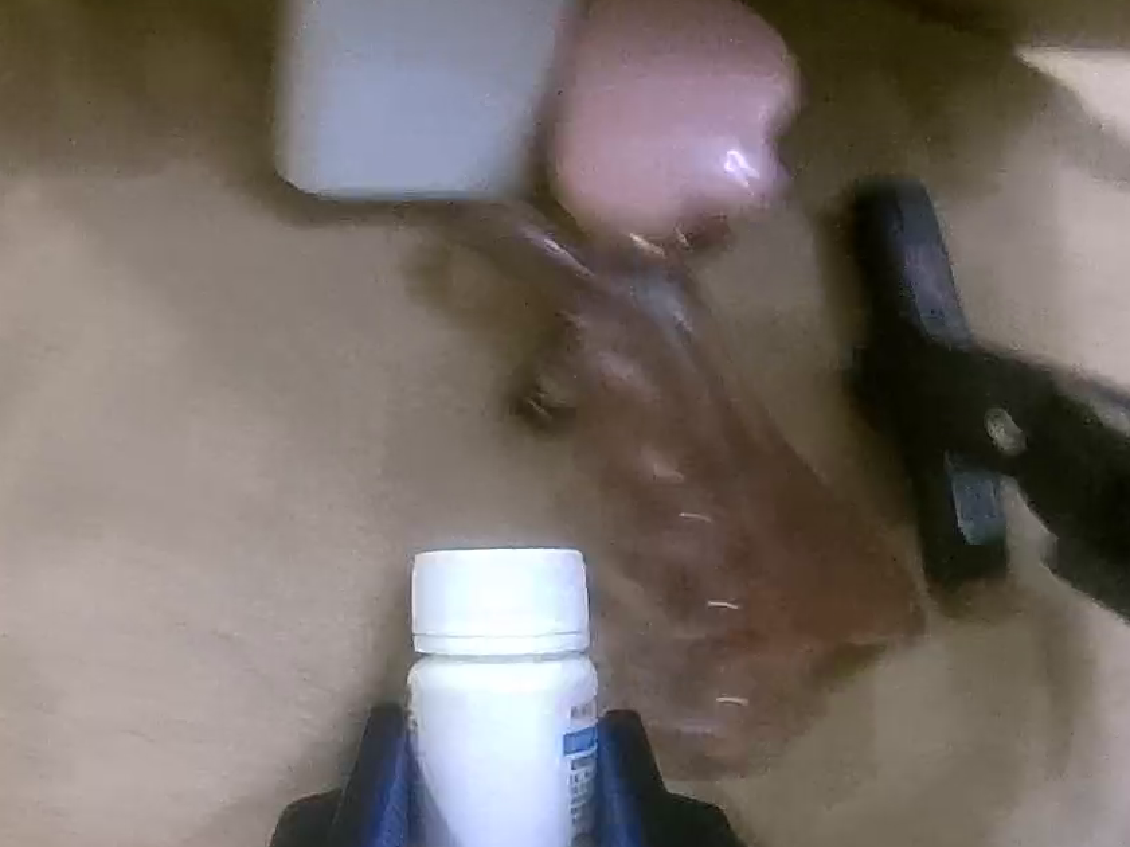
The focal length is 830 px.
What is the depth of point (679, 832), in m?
0.09
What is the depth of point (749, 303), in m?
0.14
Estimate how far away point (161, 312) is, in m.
0.12
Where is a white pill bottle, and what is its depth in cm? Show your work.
Pixel: (499, 713)
Endpoints: (409, 722), (597, 722)
Span in the image = 597 - 409 = 188 px
True span ≈ 2.6 cm
Distance = focal length * true span / span in the image = 830 * 2.6 / 188 = 11.5 cm
